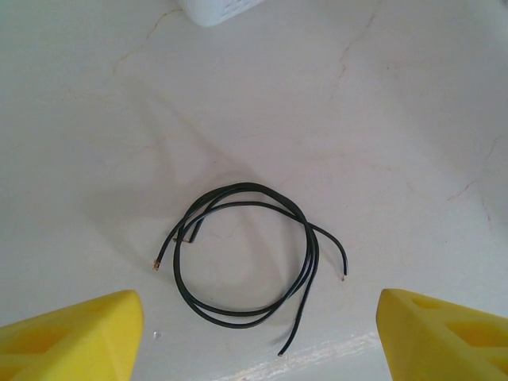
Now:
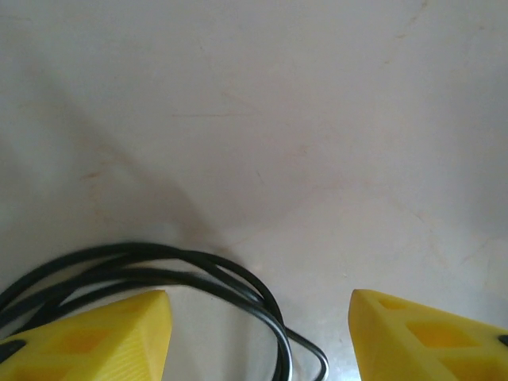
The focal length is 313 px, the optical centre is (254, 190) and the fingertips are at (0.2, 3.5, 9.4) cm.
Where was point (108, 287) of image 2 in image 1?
[227, 203]
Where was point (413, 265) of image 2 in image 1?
[401, 200]
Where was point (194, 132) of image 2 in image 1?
[250, 143]
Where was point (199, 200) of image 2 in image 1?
[257, 168]
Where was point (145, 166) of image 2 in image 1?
[233, 157]
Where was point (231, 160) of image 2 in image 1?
[267, 151]
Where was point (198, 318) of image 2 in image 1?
[267, 222]
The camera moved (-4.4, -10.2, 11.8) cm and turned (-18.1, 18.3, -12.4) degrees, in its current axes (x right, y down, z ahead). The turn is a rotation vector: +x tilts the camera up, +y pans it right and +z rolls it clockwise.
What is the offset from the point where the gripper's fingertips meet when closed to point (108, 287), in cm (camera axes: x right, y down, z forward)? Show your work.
Match in image 1: (227, 203)
Lens distortion: small
Without the rotation = (227, 203) rotated by (18.1, -18.3, 12.4) degrees = (125, 79)
Shift in y = 79 - 287 = -208 px
Pixels from centre = 79 - 190 = -111 px
Depth = (focal length × move down - pixels from centre × move ahead) / shift = (313 × (-10.2) - (-111) × 11.8) / (-208) = (-3192.6 - (-1309.8)) / (-208) = -1882.8 / (-208) = 9.1 cm
Right of the camera = (x - centre x) × depth / focal length = (108 - 254) × 9.1 / 313 = -4.2 cm
Down from the camera = (y - centre y) × depth / focal length = (287 - 190) × 9.1 / 313 = 2.8 cm
Offset = (right, down, depth) - fingertips = (-4.2, 2.8, 9.1) - (0.2, 3.5, 9.4) = (-4.4, -0.7, -0.3) cm
Between the fingers? maybe
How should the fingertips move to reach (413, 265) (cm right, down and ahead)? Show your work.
Match in image 1: (401, 200)
Lens distortion: small
Without the rotation = (401, 200) rotated by (18.1, -18.3, 12.4) degrees = (299, 122)
Shift in y = 122 - 265 = -143 px
Pixels from centre = 122 - 190 = -68 px
Depth = (focal length × move down - pixels from centre × move ahead) / shift = (313 × (-10.2) - (-68) × 11.8) / (-143) = (-3192.6 - (-802.4)) / (-143) = -2390.2 / (-143) = 16.7 cm
Right of the camera ≈ 8.6 cm
Down from the camera ≈ 4.1 cm
Offset = (right, down, depth) - fingertips = (8.6, 4.1, 16.7) - (0.2, 3.5, 9.4) = (8.4, 0.6, 7.3) cm
Between the fingers? no
